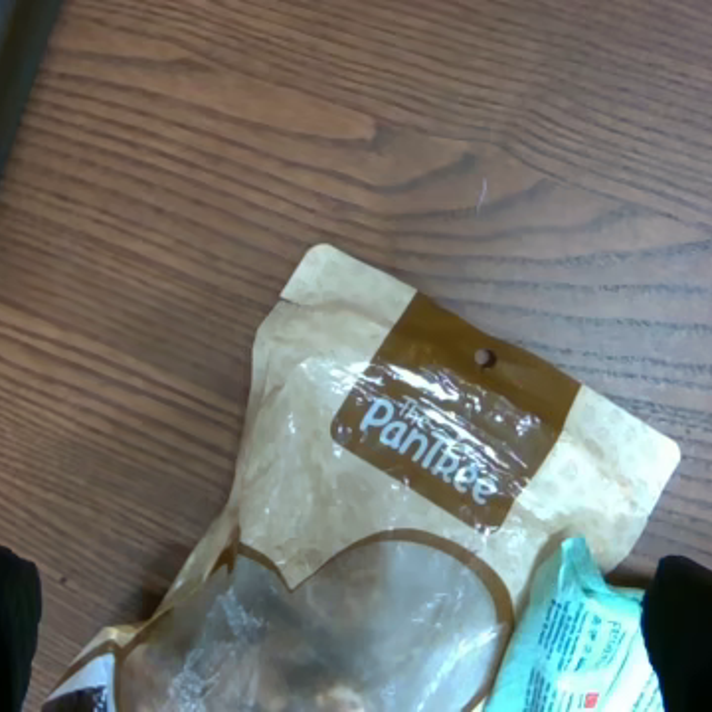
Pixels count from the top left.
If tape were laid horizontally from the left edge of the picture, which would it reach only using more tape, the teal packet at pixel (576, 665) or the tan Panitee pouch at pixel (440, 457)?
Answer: the teal packet
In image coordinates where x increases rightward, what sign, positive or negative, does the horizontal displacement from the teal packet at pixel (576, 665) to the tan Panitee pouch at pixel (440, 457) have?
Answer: negative
